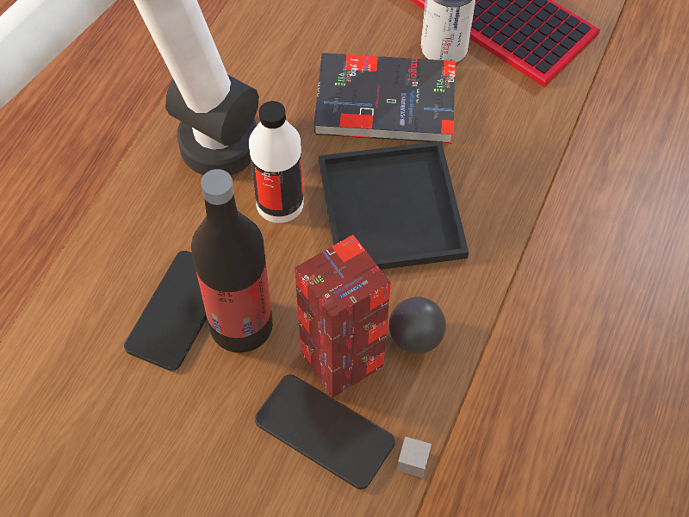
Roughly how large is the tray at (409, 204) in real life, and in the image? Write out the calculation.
Real size ≈ 16.3 cm
Opposite edges: (328, 215), (454, 199)
Size in pixels = √((454 - 328)² + (215 - 199)²) = 127 px
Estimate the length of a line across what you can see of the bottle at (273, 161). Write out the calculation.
Real size ≈ 5.9 cm
Opposite edges: (251, 164), (301, 159)
Size in pixels = √((301 - 251)² + (164 - 159)²) = 50 px
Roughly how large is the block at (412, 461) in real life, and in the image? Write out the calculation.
Real size ≈ 3.7 cm
Opposite edges: (409, 473), (418, 441)
Size in pixels = √((418 - 409)² + (473 - 441)²) = 33 px
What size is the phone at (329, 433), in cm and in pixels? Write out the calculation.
Real size ≈ 15.1 cm
Opposite edges: (269, 395), (381, 465)
Size in pixels = √((381 - 269)² + (465 - 395)²) = 132 px
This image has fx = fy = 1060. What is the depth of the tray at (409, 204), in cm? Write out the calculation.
Distance = focal length × real size / size in pixels = 1060 × 16.3 / 127 = 136.0 cm
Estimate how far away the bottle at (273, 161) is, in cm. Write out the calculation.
Distance = focal length × real size / size in pixels = 1060 × 5.9 / 50 = 125.1 cm
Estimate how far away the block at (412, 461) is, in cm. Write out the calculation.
Distance = focal length × real size / size in pixels = 1060 × 3.7 / 33 = 118.8 cm
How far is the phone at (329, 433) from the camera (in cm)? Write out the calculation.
Distance = focal length × real size / size in pixels = 1060 × 15.1 / 132 = 121.3 cm
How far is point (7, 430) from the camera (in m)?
1.20
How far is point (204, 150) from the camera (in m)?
1.35
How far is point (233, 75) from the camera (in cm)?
146.3
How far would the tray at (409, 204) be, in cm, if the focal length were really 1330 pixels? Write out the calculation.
Distance = focal length × real size / size in pixels = 1330 × 16.3 / 127 = 170.7 cm
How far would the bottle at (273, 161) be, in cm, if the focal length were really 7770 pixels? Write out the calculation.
Distance = focal length × real size / size in pixels = 7770 × 5.9 / 50 = 916.9 cm
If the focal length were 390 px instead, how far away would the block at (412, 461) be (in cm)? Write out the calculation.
Distance = focal length × real size / size in pixels = 390 × 3.7 / 33 = 43.7 cm
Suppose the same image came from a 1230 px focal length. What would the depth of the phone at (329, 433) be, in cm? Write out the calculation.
Distance = focal length × real size / size in pixels = 1230 × 15.1 / 132 = 140.7 cm
